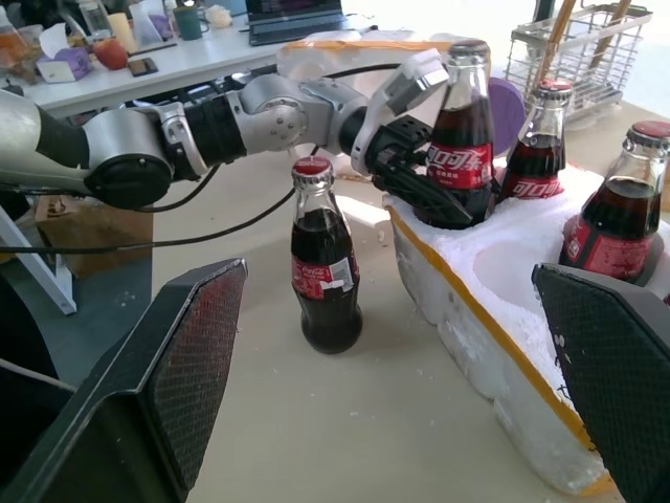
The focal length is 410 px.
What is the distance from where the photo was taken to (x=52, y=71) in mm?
1181

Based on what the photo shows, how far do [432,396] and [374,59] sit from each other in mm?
347

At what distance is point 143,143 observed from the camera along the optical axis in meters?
0.34

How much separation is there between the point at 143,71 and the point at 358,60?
3.208 ft

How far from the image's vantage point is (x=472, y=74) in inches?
11.39

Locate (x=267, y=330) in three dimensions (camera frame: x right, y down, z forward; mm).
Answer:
(-61, 77, 401)

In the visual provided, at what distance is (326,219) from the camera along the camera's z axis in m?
0.29

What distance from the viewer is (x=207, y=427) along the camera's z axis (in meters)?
0.07

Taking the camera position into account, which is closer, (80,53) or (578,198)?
(578,198)

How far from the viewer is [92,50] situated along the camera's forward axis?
1.32m

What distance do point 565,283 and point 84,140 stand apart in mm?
360

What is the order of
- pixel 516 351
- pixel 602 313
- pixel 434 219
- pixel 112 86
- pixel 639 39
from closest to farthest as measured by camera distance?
pixel 602 313 → pixel 516 351 → pixel 434 219 → pixel 639 39 → pixel 112 86

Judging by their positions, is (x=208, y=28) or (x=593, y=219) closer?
(x=593, y=219)

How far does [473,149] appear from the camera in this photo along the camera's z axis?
1.015ft

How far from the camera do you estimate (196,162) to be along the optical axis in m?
0.36

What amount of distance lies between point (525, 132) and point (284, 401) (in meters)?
0.30

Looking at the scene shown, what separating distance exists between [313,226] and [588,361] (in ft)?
0.75

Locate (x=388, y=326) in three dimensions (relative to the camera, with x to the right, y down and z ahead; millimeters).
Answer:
(55, 71, 391)

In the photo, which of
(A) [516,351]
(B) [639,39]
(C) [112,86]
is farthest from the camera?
(C) [112,86]

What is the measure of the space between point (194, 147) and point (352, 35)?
0.758ft

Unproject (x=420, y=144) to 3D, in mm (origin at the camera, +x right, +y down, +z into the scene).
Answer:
(75, -90, 345)

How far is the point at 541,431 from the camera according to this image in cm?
25.1
